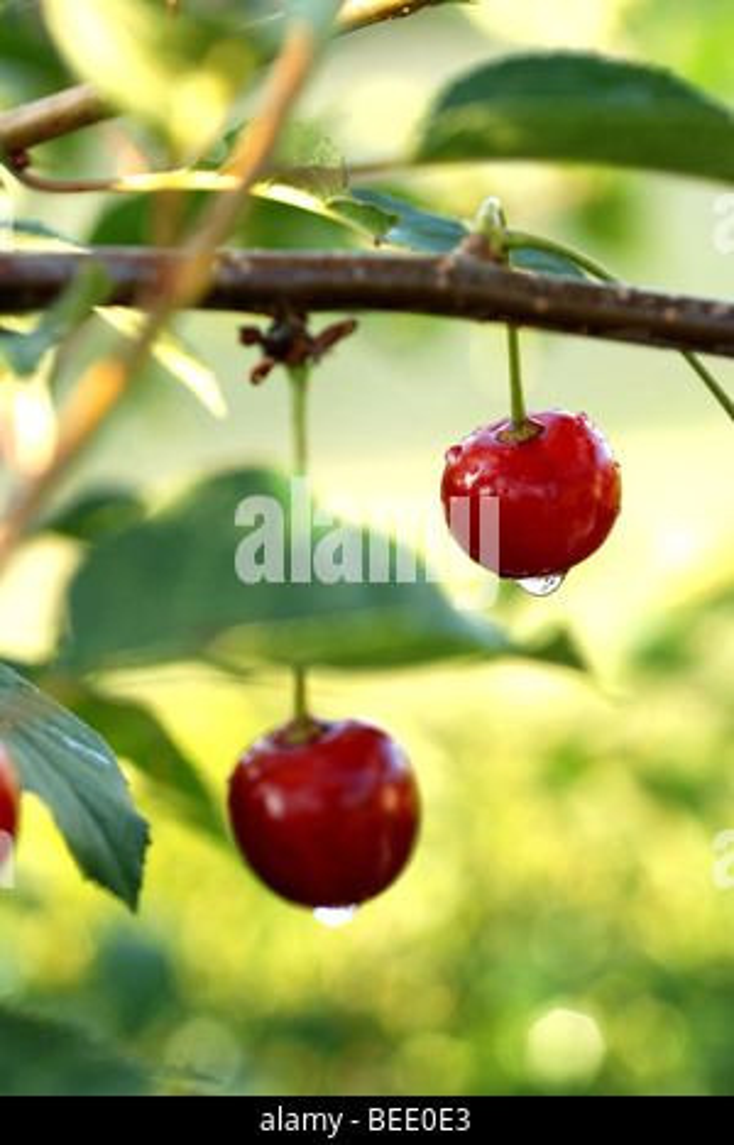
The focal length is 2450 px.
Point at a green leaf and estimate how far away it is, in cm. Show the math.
Location: (265, 617)
Endpoints: (79, 578), (578, 661)
Size in the image = sqrt((578 - 79)**2 + (661 - 578)**2) = 506 px
Actual size ~ 5.0 cm
Depth = focal length * actual size / size in the image = 2450 * 5.0 / 506 = 24.2 cm
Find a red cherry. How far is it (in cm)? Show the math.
Location: (326, 813)
Endpoints: (231, 801), (417, 823)
Size in the image = sqrt((417 - 231)**2 + (823 - 801)**2) = 187 px
Actual size ~ 2.0 cm
Depth = focal length * actual size / size in the image = 2450 * 2.0 / 187 = 26.2 cm
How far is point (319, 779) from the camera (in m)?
0.260
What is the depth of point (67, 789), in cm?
19.1
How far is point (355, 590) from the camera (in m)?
0.230
